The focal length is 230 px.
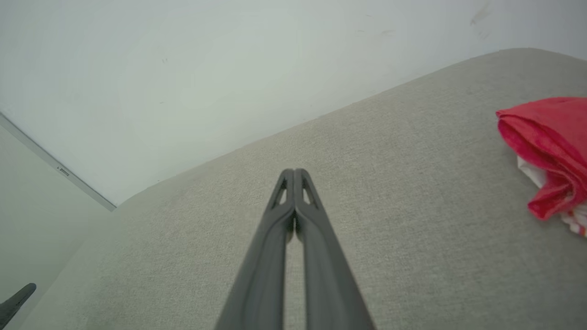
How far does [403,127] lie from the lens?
0.313 m

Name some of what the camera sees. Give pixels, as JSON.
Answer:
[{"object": "garment", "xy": [545, 138]}]

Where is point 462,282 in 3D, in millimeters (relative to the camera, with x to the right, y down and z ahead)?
(128, 90, 161)

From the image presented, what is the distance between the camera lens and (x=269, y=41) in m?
0.556

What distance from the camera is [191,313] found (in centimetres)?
24.3

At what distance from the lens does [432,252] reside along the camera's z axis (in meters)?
0.183

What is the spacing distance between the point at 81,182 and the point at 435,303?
4.253 feet

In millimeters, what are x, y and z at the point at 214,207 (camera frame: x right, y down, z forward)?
(-130, 76, 373)

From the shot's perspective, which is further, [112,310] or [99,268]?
[99,268]

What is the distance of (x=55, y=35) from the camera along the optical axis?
0.592 meters

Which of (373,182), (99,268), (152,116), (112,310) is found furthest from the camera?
(152,116)

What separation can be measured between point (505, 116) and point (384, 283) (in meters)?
0.182

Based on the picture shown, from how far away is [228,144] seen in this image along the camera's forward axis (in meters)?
0.743

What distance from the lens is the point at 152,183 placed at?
90.0 centimetres

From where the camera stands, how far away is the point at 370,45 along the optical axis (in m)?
0.538

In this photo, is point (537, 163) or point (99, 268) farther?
point (99, 268)

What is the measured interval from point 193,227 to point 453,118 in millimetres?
407

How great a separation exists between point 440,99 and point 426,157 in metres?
0.131
